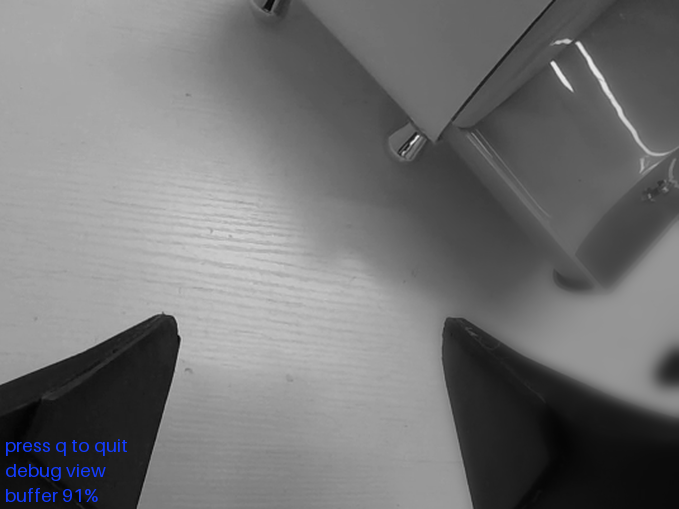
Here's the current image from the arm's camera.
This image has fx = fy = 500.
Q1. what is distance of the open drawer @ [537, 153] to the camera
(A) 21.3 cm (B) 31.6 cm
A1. (B) 31.6 cm

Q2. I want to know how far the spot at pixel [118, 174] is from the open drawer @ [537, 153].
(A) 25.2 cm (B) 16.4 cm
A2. (A) 25.2 cm

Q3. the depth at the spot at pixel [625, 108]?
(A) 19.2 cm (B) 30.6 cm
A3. (B) 30.6 cm

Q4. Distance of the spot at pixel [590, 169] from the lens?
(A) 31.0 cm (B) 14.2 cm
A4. (A) 31.0 cm

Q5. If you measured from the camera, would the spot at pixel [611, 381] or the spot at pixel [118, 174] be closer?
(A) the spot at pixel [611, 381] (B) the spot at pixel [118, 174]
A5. (B) the spot at pixel [118, 174]

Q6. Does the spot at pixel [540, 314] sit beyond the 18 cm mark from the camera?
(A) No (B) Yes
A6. (B) Yes

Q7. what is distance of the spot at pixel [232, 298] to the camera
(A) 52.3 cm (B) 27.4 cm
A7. (B) 27.4 cm

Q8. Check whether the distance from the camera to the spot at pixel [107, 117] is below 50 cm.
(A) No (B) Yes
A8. (B) Yes

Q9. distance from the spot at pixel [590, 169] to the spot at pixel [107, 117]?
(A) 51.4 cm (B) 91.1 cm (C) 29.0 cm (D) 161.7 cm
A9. (C) 29.0 cm

